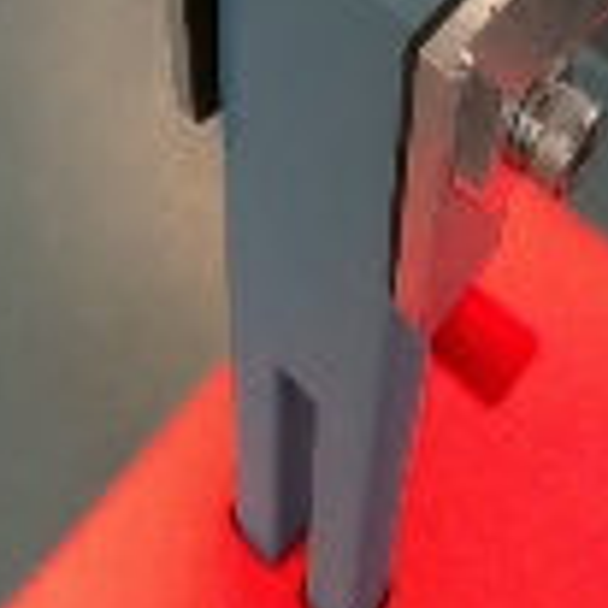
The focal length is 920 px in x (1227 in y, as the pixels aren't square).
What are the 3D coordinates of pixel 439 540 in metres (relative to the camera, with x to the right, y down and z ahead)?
(0.034, 0.045, 0.231)

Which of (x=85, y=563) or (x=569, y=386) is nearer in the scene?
(x=85, y=563)

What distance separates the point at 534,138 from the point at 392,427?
0.07 metres

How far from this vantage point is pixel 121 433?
0.995ft

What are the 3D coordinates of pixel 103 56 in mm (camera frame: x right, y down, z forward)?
(-85, -79, 393)

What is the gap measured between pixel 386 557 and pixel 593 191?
0.20 meters

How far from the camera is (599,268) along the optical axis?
0.897 ft

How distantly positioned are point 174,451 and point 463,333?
9.5cm

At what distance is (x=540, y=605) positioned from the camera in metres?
0.22

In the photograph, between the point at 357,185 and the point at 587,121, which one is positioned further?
the point at 357,185

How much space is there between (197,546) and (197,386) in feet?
0.28

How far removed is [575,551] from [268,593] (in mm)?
77

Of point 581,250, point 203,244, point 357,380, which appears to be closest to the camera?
point 357,380

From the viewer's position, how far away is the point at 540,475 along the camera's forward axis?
0.24 metres

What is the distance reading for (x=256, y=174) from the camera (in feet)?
0.49

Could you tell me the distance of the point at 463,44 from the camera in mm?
108

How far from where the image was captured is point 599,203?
1.166ft

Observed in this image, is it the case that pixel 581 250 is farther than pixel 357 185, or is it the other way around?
pixel 581 250

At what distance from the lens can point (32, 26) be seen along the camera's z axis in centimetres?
40.1

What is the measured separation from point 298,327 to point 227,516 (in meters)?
0.08

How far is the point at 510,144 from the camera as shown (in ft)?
0.36

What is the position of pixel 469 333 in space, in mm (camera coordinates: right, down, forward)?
(50, 7, 281)

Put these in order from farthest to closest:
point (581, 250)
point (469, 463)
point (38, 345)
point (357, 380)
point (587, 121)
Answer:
point (38, 345) > point (581, 250) > point (469, 463) > point (357, 380) > point (587, 121)
